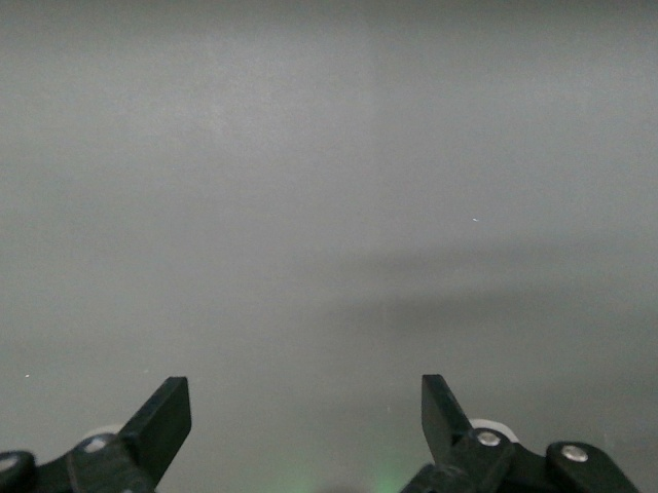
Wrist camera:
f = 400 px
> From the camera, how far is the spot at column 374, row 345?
61.5 cm.
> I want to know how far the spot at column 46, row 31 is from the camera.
51.2 cm.
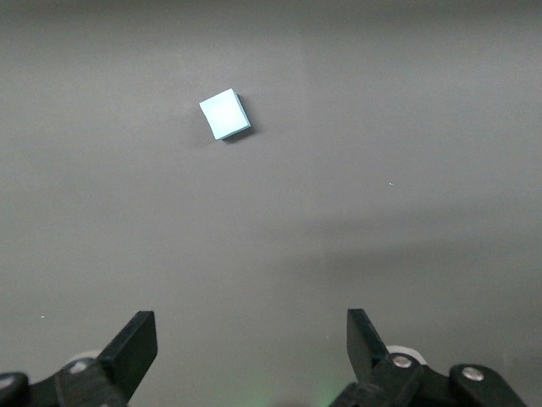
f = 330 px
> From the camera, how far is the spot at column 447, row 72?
56.3 cm.
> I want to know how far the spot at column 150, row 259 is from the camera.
62.8 cm.
